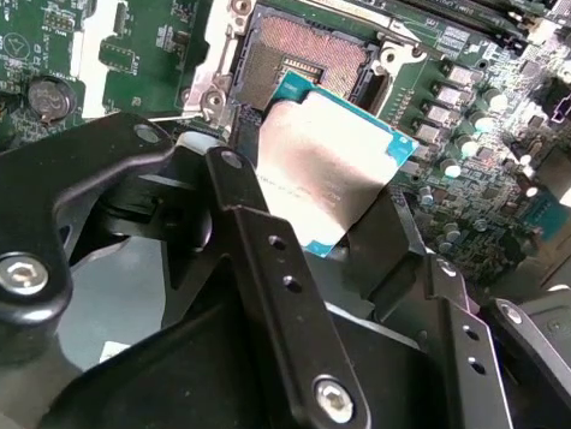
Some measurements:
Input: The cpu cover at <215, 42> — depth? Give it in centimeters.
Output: Roughly 20.6 cm.
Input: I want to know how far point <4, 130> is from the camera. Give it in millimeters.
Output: Estimated at 244 mm.
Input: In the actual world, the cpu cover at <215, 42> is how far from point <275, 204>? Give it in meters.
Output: Roughly 0.093 m in a straight line.
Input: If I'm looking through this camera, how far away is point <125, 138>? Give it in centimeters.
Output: 9.9 cm.
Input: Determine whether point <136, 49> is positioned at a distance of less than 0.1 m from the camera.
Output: Nope.
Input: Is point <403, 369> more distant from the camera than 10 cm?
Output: Nope.
